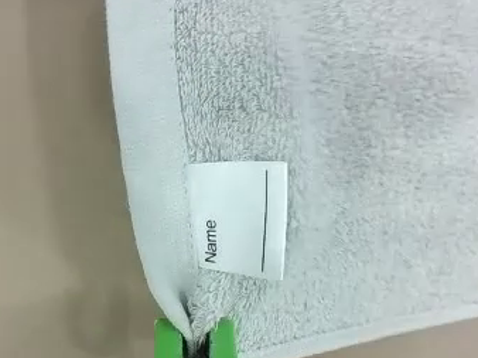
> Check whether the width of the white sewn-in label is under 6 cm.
Yes.
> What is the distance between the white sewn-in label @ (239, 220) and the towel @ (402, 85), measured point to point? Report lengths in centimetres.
6.6
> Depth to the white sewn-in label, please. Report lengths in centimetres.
15.5
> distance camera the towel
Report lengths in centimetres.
14.4
